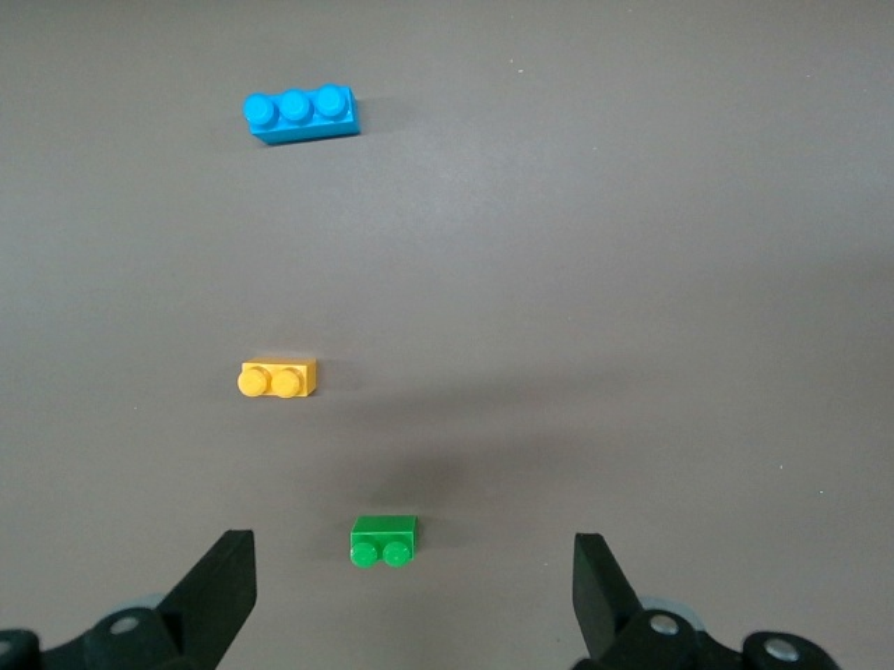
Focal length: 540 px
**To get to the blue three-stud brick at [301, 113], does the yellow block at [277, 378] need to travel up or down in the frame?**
up

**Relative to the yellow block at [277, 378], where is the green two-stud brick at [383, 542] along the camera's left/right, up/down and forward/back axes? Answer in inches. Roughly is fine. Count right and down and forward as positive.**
+4, +6, +1

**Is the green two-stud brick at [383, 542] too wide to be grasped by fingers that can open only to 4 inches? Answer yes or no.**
no

